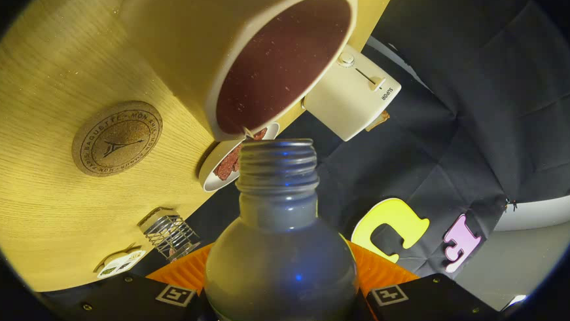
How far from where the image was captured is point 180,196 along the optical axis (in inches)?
14.99

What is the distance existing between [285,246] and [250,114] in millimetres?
73

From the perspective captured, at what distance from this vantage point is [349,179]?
0.71 meters

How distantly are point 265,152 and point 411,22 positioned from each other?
0.95m

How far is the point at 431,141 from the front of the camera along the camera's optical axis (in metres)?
0.77

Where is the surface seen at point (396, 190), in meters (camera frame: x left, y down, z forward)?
(-0.418, 0.130, 0.725)

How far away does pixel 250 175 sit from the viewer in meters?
0.08

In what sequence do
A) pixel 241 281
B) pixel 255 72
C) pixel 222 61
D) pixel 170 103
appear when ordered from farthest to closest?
pixel 170 103, pixel 255 72, pixel 241 281, pixel 222 61

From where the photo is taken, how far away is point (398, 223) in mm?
705

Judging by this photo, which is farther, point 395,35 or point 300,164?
point 395,35

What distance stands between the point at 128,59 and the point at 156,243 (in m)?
0.35

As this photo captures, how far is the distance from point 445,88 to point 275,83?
3.334 ft

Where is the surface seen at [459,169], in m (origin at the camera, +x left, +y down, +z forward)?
(-0.825, 0.054, 0.764)

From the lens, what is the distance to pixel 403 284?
6.7 centimetres

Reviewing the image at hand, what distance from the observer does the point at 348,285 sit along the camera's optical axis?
0.07 meters

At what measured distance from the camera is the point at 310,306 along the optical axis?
0.06 metres

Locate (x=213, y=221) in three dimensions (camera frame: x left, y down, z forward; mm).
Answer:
(237, 233, 664)

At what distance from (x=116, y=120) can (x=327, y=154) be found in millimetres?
648

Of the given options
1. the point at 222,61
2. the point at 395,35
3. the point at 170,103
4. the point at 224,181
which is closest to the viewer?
the point at 222,61

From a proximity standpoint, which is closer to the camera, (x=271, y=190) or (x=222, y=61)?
(x=222, y=61)

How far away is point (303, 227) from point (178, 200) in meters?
0.38

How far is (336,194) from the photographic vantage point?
705mm

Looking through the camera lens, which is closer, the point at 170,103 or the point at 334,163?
the point at 170,103
